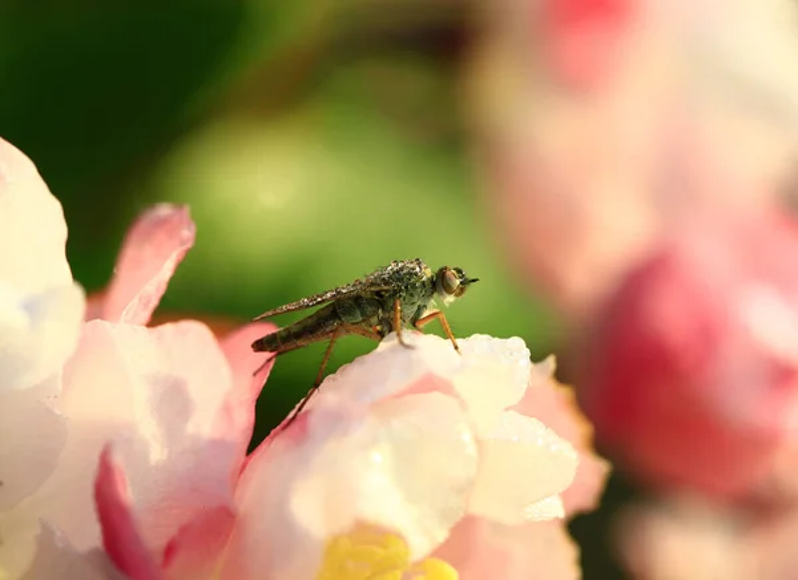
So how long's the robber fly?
1.2 cm
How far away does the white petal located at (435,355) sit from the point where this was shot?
6.8 cm
